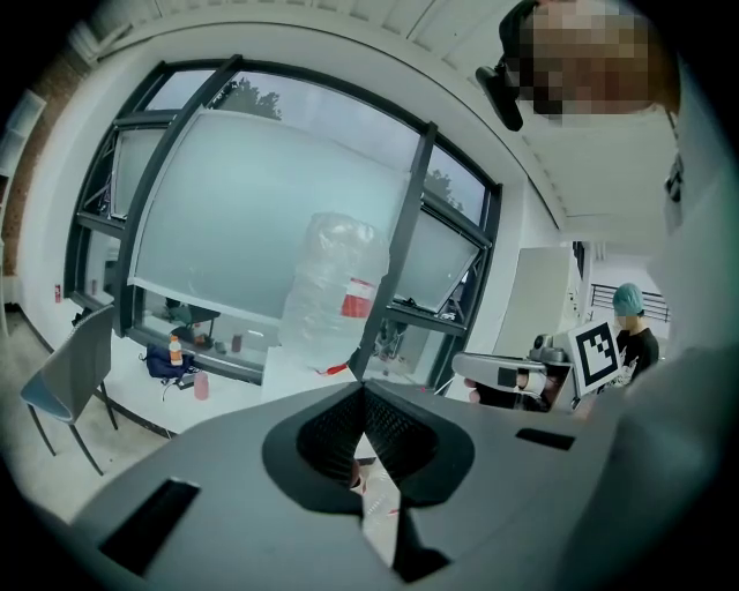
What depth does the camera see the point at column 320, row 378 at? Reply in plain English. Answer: The point at column 320, row 378 appears at a camera distance of 474 mm.
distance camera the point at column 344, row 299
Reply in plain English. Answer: The estimated depth of the point at column 344, row 299 from the camera is 430 mm.
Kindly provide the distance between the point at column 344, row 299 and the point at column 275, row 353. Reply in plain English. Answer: Between the point at column 344, row 299 and the point at column 275, row 353, the distance is 343 mm.
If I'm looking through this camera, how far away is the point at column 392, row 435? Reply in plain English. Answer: The distance between the lens and the point at column 392, row 435 is 71 mm.
